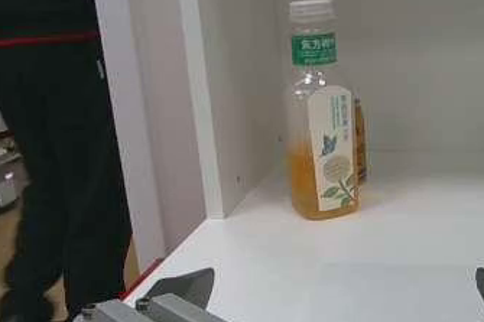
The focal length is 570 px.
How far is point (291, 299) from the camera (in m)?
0.41
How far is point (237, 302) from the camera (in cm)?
41.1
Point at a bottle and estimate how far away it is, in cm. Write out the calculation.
Position in the image: (320, 98)
Edges: (314, 0), (324, 218)
Size in pixels = sqrt((324 - 314)**2 + (218 - 0)**2) = 218 px
Real size ~ 20.2 cm
Depth = focal length * real size / size in pixels = 570 * 20.2 / 218 = 52.8 cm
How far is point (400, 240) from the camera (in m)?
0.50
